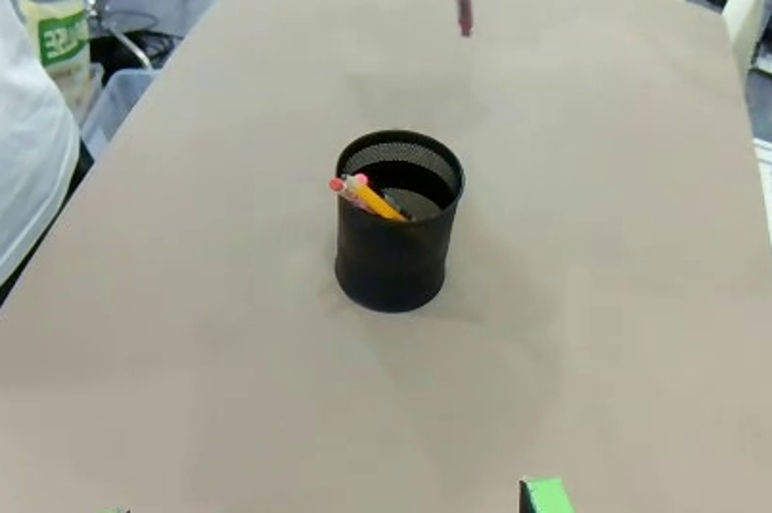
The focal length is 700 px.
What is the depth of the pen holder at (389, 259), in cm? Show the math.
Actual span ≈ 12.6 cm
Edges: (399, 131), (399, 311)
Span in the image = 311 − 131 = 180 px
Depth = focal length × actual span ÷ span in the image = 700 × 12.6 ÷ 180 = 49.0 cm
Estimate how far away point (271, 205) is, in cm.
55.6
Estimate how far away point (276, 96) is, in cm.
63.0
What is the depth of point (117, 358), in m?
0.482
